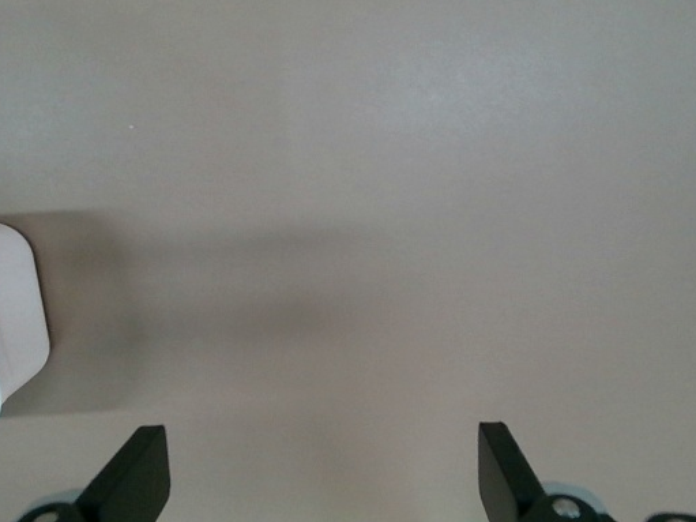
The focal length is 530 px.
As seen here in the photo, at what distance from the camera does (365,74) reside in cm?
57.9

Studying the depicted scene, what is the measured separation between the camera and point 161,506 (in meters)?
0.152

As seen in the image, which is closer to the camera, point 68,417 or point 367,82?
point 367,82

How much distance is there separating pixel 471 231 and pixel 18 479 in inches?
26.51

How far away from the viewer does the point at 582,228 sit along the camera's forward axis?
1.978 feet

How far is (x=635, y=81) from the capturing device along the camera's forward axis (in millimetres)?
565

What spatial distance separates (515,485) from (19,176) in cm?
68.0

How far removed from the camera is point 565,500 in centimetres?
10.6

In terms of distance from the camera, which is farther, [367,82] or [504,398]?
[504,398]

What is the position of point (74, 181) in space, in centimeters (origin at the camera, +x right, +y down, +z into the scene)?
(-32.3, -9.4, 62.2)

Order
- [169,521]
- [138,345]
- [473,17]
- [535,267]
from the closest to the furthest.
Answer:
1. [473,17]
2. [535,267]
3. [138,345]
4. [169,521]

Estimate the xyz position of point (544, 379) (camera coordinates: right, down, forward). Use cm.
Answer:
(24.1, 14.5, 64.5)

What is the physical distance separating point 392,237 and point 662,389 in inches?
15.03

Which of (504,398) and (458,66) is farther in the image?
(504,398)

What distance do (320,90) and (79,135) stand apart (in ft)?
0.939

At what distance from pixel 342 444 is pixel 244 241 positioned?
286 mm

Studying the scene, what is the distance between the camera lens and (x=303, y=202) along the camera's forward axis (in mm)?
614

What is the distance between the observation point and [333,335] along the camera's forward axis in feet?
2.122

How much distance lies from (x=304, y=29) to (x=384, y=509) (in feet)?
1.965

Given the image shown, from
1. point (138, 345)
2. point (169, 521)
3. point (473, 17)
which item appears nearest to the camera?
point (473, 17)

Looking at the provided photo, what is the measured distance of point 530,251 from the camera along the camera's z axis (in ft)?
2.007

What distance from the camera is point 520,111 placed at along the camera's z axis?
0.579 m

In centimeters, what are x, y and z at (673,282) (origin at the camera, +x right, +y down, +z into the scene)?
(38.4, 2.6, 61.1)
